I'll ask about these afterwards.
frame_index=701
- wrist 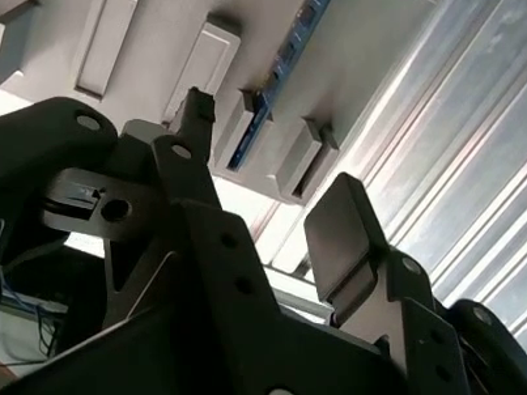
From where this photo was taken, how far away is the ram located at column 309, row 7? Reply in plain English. Looks like 225 mm.
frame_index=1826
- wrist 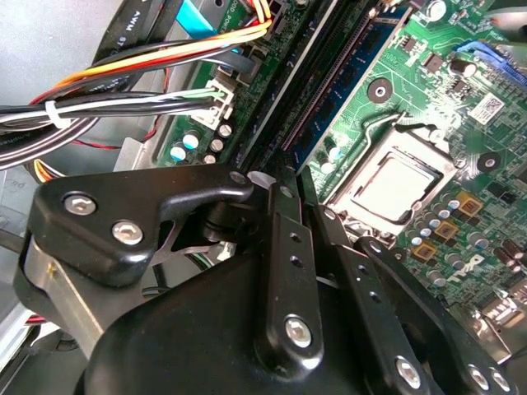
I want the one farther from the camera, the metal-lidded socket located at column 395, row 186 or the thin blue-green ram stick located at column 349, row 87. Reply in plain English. The more distant is the metal-lidded socket.
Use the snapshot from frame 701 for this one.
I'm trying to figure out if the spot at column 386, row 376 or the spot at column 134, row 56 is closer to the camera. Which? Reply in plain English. That's the spot at column 386, row 376.
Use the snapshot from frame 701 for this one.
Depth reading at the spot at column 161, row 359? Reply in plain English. Somewhere near 72 mm.
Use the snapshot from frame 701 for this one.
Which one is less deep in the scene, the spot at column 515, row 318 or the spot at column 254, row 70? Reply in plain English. It's the spot at column 254, row 70.
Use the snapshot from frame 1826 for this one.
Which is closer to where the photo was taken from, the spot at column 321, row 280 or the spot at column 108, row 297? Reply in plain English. The spot at column 108, row 297 is in front.
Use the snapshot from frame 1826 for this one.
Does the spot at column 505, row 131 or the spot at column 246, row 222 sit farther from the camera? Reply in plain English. The spot at column 505, row 131 lies farther out.
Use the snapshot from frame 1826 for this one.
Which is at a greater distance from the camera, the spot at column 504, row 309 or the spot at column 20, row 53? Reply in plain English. The spot at column 504, row 309 is more distant.
